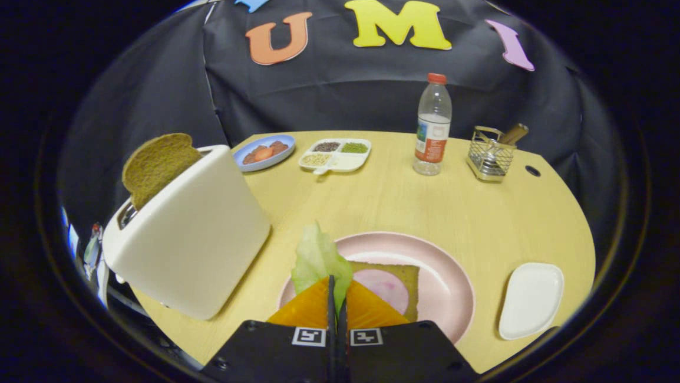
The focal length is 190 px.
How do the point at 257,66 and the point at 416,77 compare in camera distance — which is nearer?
the point at 416,77

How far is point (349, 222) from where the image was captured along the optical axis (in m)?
0.290

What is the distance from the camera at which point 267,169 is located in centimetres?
47.6

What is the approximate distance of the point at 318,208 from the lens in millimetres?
326

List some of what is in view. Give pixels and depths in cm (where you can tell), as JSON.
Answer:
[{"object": "bread slice", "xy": [405, 275], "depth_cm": 18.6}, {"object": "pink plate", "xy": [442, 274], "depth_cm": 17.7}, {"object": "smooth cream toaster", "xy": [195, 238], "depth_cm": 14.7}, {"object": "lettuce leaf", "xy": [317, 261]}, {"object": "table", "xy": [463, 209], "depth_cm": 27.8}]

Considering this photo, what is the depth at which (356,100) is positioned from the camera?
0.642 m

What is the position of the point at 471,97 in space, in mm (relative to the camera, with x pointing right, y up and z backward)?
(493, 416, -494)

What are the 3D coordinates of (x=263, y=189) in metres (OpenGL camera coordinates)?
(-0.168, 0.005, -0.395)

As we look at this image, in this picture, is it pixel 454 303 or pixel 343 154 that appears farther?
pixel 343 154

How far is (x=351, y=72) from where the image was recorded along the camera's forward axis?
56.9 cm

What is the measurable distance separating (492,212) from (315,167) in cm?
37.7

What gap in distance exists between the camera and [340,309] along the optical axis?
9.1 centimetres

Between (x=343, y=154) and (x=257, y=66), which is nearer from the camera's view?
(x=343, y=154)

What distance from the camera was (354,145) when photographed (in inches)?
19.38

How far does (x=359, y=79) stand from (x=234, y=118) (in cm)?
63.5

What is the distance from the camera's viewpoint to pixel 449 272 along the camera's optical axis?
0.172m

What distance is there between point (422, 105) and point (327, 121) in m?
0.501

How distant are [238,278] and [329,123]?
0.701 metres
